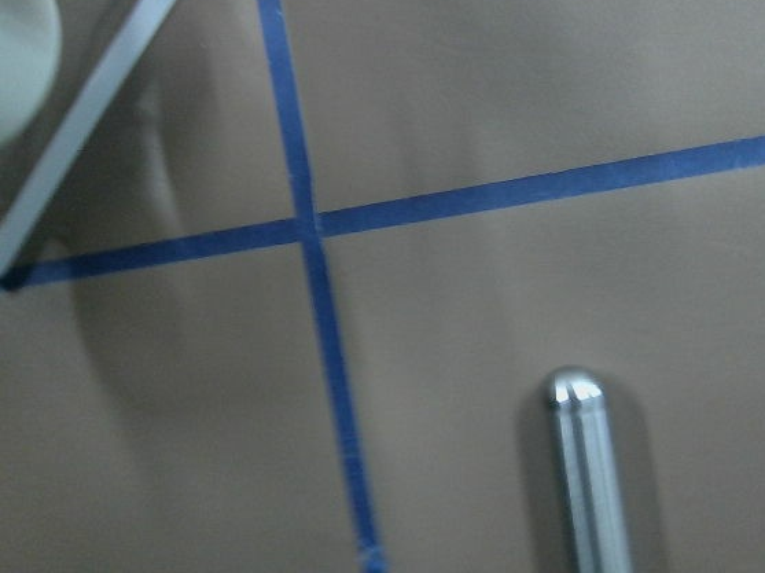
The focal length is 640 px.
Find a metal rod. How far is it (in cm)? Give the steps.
Location: (596, 524)
Edge pixels: (561, 476), (614, 467)
Span in the image = sqrt((614 - 561)^2 + (476 - 467)^2) = 54 px
Actual span: about 2.0 cm
Depth = focal length * actual span / span in the image = 640 * 2.0 / 54 = 23.7 cm
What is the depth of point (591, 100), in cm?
22.8
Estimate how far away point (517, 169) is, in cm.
23.6
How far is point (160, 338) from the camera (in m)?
0.27
